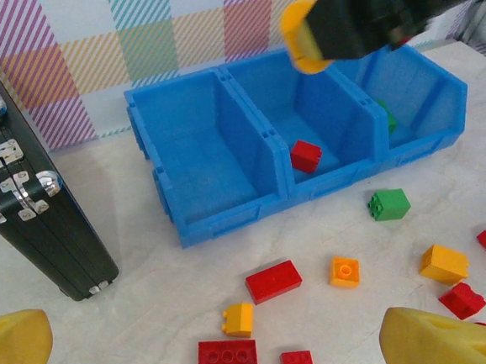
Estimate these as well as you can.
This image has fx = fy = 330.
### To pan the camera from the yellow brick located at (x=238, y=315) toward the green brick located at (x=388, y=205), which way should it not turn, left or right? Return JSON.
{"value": "left"}

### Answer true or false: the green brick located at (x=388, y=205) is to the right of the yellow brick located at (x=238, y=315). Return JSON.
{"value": "true"}

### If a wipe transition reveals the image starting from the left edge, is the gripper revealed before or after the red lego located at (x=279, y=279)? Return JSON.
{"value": "before"}

